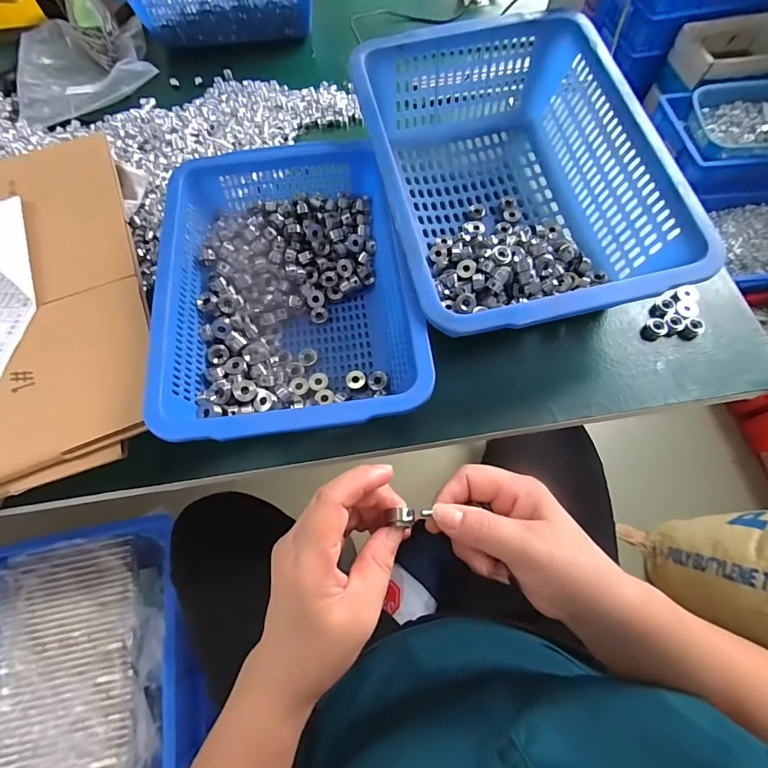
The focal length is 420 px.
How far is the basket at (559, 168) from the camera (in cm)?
45.8
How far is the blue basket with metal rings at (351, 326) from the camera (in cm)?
43.2
